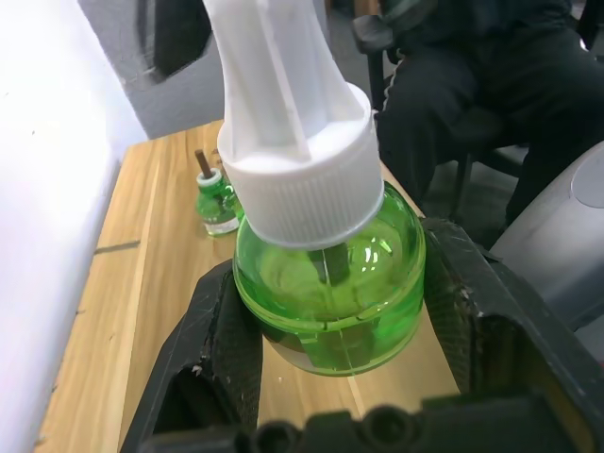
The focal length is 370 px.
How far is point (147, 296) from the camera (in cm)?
27.9
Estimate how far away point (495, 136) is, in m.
0.856
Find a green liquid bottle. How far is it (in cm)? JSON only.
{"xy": [353, 320], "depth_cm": 7.3}
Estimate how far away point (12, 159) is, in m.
0.308
